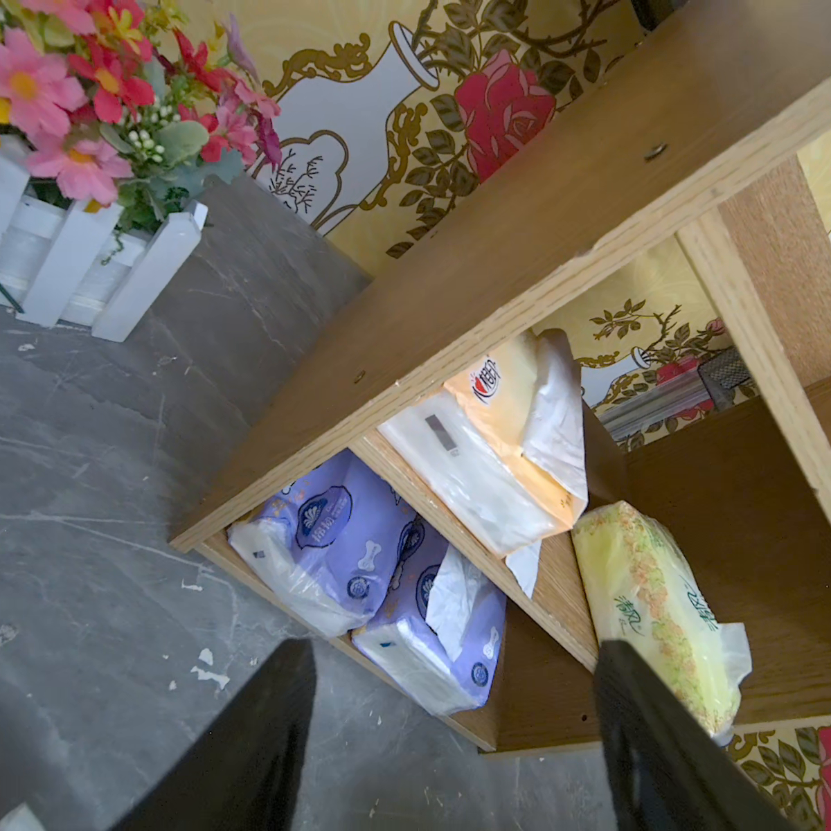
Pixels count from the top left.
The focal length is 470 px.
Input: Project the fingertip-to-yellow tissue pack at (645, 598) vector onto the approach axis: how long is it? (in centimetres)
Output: 13.5
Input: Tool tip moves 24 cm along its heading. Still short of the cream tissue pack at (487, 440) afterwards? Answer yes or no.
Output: no
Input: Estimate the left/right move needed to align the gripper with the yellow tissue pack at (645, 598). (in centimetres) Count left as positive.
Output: -11.7
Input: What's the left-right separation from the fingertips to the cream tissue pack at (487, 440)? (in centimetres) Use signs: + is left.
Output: -1.8
